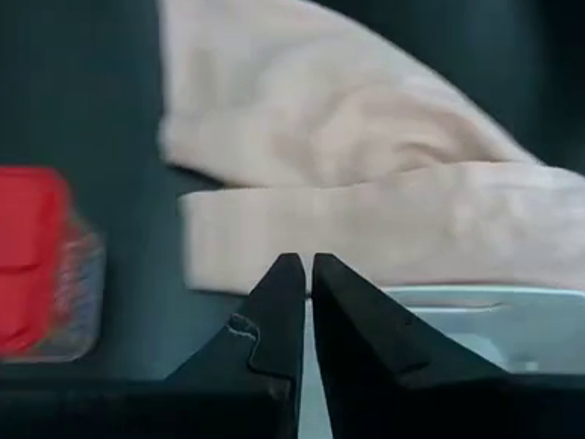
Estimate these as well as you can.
Input: Distance between the surface at <492, 333> and the surface at <136, 351> please
A) 35.7 centimeters B) 16.6 centimeters
Output: B) 16.6 centimeters
Input: I want to know how far the surface at <136, 351> is from the camera.
A) 12.5 centimeters B) 24.3 centimeters C) 47.1 centimeters D) 91.3 centimeters
Output: B) 24.3 centimeters
Input: At what distance from the camera does the surface at <425, 203> appear?
A) 117.5 centimeters B) 25.6 centimeters C) 42.5 centimeters D) 70.6 centimeters
Output: B) 25.6 centimeters
Input: What's the distance from my viewpoint to the surface at <514, 90>?
A) 32.6 centimeters B) 18.7 centimeters
Output: A) 32.6 centimeters
